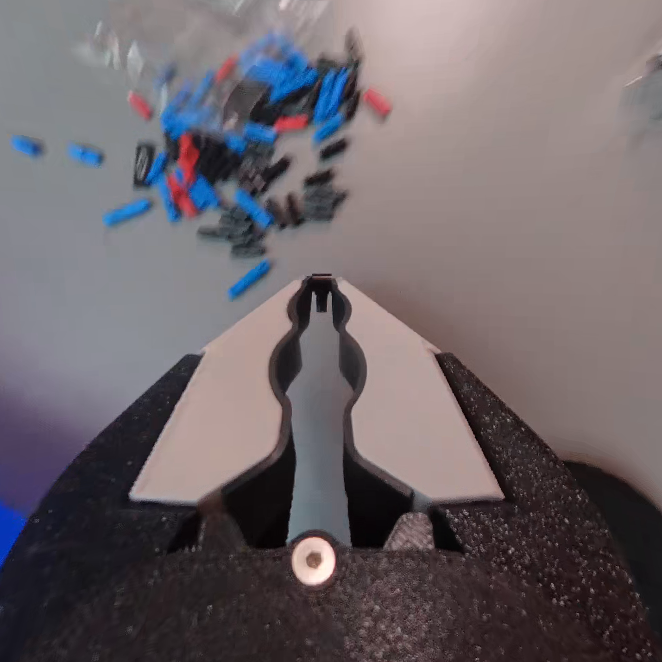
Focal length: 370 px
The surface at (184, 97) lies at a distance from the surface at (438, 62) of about 0.13m.
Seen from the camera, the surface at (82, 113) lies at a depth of 0.20m.
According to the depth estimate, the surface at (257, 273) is 0.18m from the camera.
